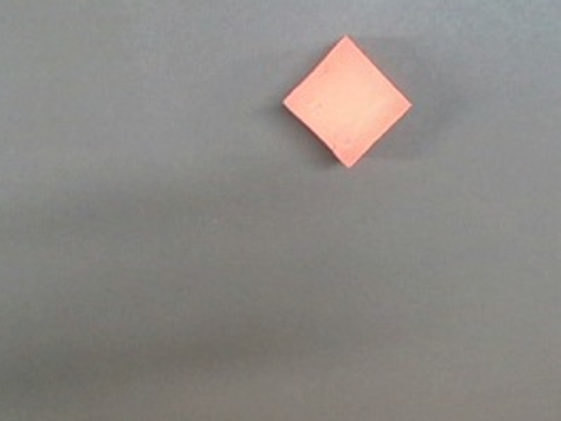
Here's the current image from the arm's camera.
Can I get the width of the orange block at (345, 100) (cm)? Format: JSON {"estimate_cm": 6.0}
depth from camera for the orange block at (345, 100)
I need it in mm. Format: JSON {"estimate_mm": 537}
